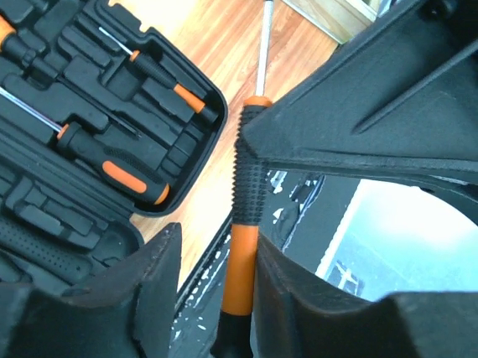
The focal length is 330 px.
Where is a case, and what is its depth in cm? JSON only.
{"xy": [3, 162], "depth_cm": 24.5}
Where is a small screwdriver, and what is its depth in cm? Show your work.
Position in the image: (143, 61)
Edge pixels: (101, 26), (214, 121)
Size in pixels = √((214 − 101)² + (121 − 26)²) = 148 px
Physical size ≈ 12.7 cm
Distance from the camera = focal length × physical size / size in pixels = 330 × 12.7 / 148 = 28.3 cm
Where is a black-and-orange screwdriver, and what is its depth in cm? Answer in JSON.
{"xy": [231, 349], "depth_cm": 11.2}
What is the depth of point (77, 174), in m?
0.255
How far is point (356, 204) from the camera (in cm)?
41.7
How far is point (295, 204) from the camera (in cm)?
37.9
